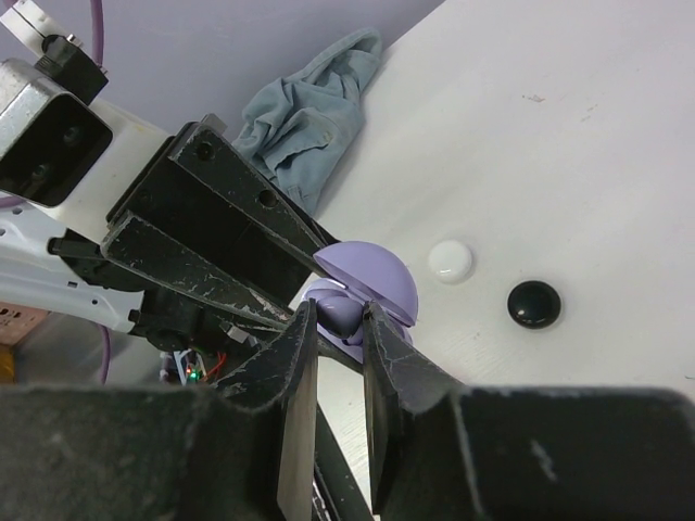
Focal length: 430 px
Input: What's the camera depth reading for point (93, 342)? A rough figure will do. Write numbers in words.
Output: six hundred ninety-seven millimetres
Input: How far back from the lens is point (111, 36)? A rough figure will do. Write numbers in words.
Output: five hundred forty-four millimetres
Input: Tell me the distance from the viewpoint to point (379, 60). A rough figure will do. Write numbers in words.
Output: six hundred fifty-six millimetres
Input: Distance of point (50, 195) from the lens? A rough figure will do. Write numbers in words.
Output: one hundred sixty-seven millimetres
Input: Estimate the distance from the camera to point (63, 233). A rough figure will do. Write numbers in words.
Output: three hundred four millimetres
